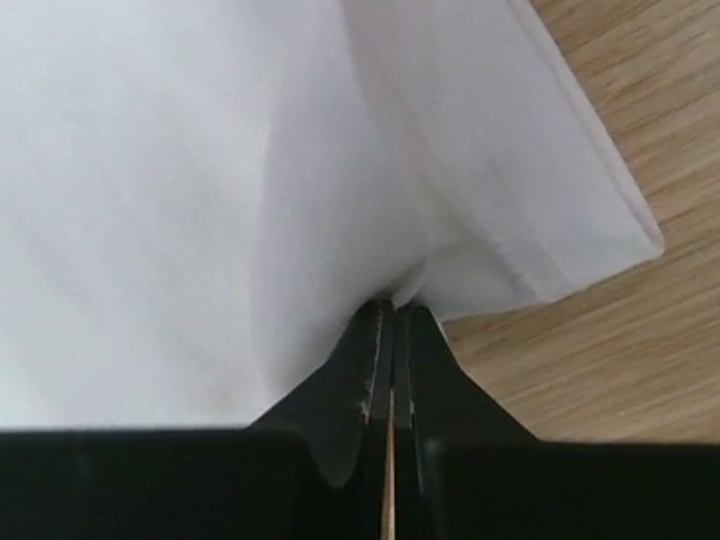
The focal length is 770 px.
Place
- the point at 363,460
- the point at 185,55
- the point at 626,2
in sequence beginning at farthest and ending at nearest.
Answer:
the point at 185,55, the point at 626,2, the point at 363,460

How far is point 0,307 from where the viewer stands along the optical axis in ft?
0.58

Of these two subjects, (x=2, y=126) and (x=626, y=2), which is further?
(x=2, y=126)

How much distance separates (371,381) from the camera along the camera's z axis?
0.335 feet

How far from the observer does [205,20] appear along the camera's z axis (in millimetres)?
135

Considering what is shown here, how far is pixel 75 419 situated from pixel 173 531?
16.2 cm

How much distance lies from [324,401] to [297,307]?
2.36 inches

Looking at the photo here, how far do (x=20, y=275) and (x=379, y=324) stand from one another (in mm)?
88

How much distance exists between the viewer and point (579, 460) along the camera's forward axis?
3.4 cm

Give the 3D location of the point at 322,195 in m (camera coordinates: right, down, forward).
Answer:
(-0.007, -0.014, 0.143)

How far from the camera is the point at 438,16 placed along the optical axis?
0.13 metres

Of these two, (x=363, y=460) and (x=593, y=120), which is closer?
(x=363, y=460)

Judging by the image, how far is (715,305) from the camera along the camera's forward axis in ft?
0.44

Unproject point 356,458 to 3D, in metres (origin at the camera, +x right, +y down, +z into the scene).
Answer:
(0.000, 0.018, 0.075)

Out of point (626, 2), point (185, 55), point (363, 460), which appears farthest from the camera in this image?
point (185, 55)

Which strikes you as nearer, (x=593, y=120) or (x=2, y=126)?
(x=593, y=120)

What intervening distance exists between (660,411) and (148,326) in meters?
0.11

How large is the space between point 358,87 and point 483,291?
44 millimetres

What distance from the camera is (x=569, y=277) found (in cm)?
14.0

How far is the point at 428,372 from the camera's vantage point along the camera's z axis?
4.13 inches

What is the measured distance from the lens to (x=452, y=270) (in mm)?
144

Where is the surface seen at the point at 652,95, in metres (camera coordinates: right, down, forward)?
(0.049, -0.029, 0.124)
